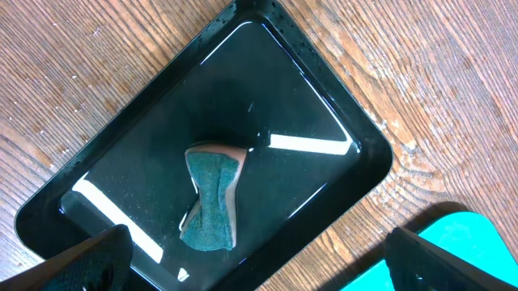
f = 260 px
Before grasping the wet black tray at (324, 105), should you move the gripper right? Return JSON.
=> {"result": true}
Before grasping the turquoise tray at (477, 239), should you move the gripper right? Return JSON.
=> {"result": true}
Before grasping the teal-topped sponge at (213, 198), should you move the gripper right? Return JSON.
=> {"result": false}
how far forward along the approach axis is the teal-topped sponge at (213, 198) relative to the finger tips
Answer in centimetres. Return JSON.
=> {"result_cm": 10.8}
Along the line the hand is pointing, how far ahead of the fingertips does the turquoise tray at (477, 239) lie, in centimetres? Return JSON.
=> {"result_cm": 14.6}
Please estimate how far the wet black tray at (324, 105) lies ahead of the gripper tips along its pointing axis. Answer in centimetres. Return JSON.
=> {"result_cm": 16.5}
